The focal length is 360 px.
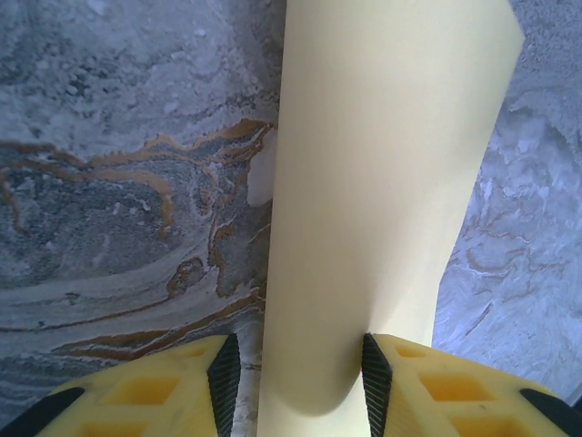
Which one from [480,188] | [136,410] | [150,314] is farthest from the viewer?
[480,188]

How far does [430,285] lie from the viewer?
142 mm

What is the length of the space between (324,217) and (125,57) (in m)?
0.057

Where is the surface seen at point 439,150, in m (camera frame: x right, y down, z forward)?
(0.048, -0.023, 0.118)

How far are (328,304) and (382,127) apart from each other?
5.2 centimetres

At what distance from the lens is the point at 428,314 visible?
0.485 ft

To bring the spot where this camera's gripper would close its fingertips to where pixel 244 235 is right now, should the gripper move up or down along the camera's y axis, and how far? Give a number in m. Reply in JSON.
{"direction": "up", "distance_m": 0.031}

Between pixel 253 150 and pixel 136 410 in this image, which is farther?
pixel 253 150

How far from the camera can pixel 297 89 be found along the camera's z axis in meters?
0.082

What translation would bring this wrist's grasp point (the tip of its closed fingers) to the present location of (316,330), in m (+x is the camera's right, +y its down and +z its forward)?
(0.005, -0.003, 0.009)

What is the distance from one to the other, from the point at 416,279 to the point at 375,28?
0.086m

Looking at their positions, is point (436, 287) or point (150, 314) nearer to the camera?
point (150, 314)

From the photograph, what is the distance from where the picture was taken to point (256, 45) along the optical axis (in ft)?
0.248

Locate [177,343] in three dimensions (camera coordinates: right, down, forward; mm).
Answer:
(-28, 30, 84)

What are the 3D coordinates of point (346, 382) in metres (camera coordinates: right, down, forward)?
(0.016, 0.051, 0.111)

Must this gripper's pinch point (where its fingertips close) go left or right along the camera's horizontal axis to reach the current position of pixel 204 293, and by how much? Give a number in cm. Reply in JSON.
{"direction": "left", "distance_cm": 2.3}

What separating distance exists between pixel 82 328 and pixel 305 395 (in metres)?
0.065

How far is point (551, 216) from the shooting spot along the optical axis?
0.200m

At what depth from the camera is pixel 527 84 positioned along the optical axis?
0.146 m

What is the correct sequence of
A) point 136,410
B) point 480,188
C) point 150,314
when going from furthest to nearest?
point 480,188 → point 150,314 → point 136,410

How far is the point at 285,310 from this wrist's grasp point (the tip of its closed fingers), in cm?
1.2

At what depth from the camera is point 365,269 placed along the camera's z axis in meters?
0.109

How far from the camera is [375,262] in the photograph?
11.1 cm

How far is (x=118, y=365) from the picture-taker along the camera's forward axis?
71 mm

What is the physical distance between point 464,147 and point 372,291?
0.062m

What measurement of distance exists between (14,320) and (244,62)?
0.066 meters
